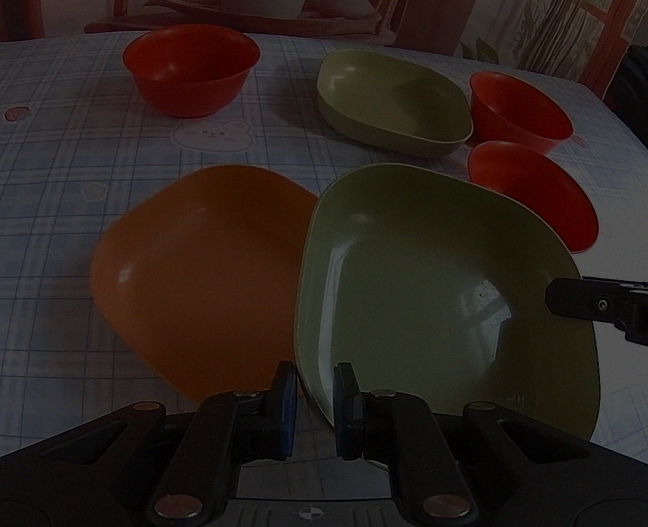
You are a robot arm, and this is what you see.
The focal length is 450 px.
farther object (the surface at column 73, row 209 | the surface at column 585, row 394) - The surface at column 73, row 209
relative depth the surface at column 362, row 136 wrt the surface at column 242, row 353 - 5in
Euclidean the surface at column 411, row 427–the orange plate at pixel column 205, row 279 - 8in
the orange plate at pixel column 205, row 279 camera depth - 10in
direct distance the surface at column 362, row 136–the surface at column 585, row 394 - 10in
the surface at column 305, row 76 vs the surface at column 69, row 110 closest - The surface at column 69, row 110
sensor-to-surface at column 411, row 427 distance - 3in
